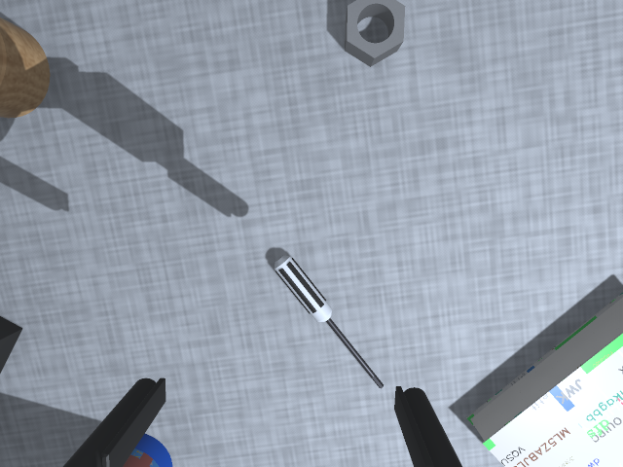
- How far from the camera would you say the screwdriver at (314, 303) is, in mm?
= 237
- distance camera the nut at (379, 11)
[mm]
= 216
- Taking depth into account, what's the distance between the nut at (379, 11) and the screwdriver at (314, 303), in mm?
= 178
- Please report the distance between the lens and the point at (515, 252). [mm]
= 244
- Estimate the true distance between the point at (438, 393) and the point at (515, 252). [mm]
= 110
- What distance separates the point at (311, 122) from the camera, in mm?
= 234
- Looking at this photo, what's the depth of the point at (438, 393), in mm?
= 259
